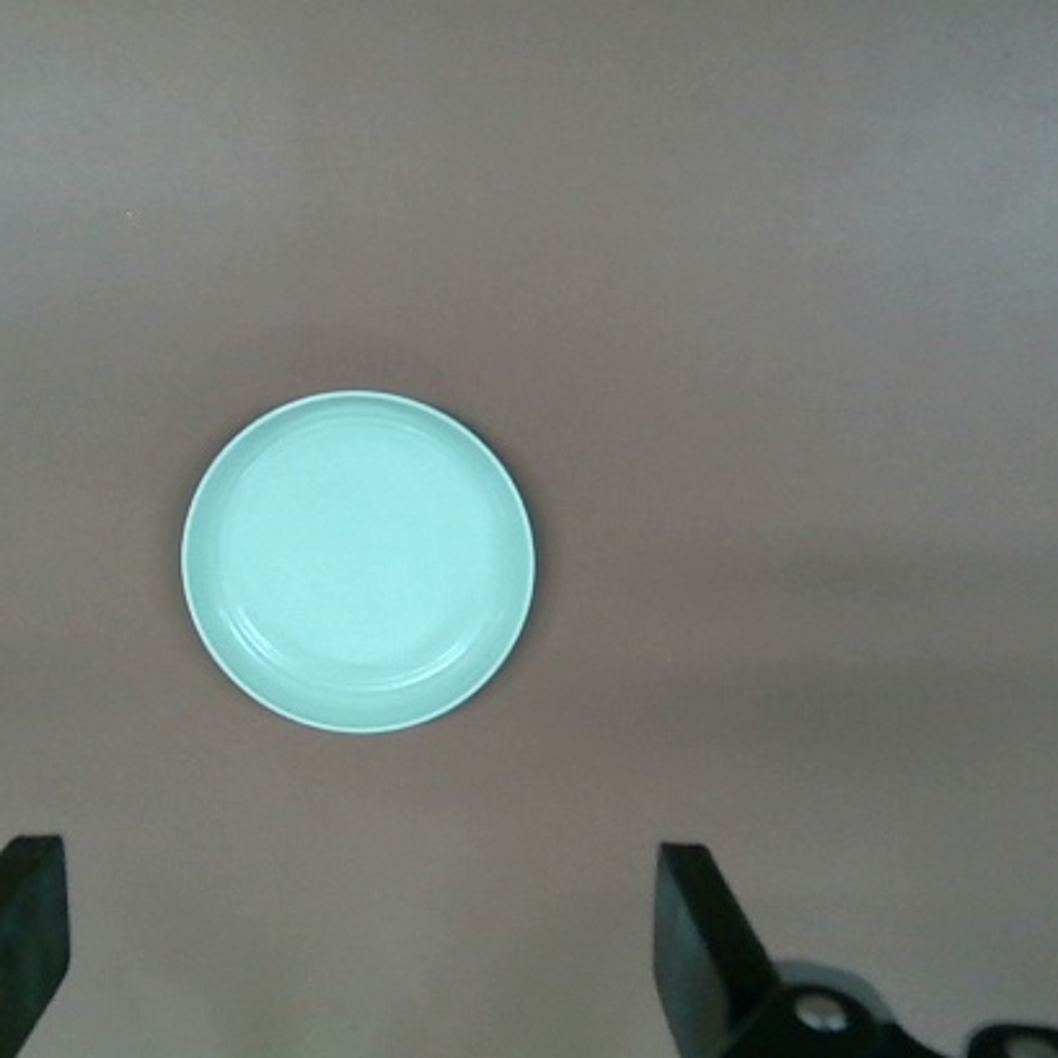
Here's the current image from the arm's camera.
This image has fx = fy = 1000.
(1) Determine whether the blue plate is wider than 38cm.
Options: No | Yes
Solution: No
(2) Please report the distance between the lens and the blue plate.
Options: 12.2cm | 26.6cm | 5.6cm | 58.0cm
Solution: 58.0cm
